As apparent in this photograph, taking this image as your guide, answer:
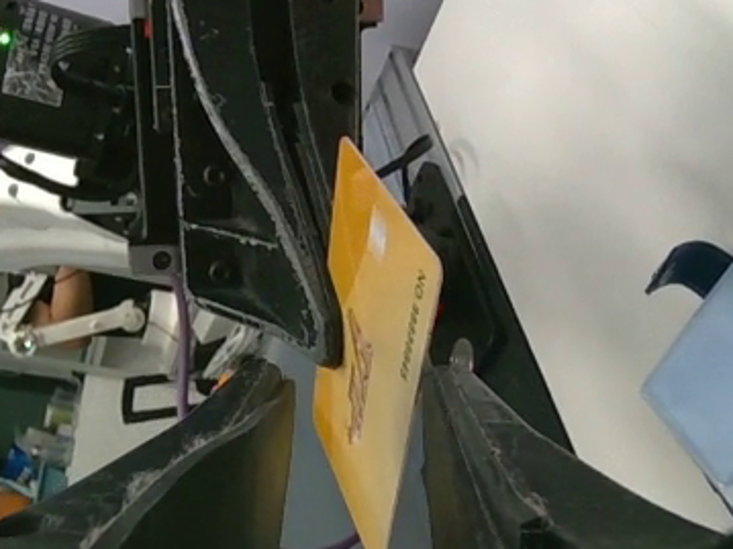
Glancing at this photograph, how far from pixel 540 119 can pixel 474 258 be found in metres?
0.096

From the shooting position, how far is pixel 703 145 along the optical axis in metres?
0.341

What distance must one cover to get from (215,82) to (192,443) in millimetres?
144

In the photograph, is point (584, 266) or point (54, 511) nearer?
point (54, 511)

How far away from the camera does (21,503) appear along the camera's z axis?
2.586 meters

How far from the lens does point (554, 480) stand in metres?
0.085

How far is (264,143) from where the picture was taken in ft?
0.695

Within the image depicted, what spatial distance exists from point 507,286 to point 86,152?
255mm

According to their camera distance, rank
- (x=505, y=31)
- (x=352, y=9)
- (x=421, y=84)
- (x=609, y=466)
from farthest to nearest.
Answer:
(x=421, y=84) → (x=505, y=31) → (x=609, y=466) → (x=352, y=9)

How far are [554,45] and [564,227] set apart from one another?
122 millimetres

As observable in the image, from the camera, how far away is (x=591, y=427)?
1.236 feet

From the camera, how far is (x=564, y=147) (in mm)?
445

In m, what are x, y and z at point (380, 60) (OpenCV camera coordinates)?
(0.014, -0.205, 0.764)

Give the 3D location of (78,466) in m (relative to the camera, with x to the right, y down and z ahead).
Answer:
(-0.961, 0.640, 2.674)

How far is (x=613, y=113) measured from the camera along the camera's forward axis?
40.7 centimetres

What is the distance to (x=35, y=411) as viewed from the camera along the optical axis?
305.3 cm

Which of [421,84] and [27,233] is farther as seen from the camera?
[421,84]

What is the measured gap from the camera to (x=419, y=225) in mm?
575

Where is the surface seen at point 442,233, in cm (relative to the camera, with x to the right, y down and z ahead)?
(5.2, -2.8, 55.2)

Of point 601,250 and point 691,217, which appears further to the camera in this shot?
point 601,250

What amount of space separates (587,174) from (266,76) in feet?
0.788

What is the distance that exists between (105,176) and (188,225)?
0.418 ft

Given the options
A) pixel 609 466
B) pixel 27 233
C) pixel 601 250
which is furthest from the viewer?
pixel 27 233
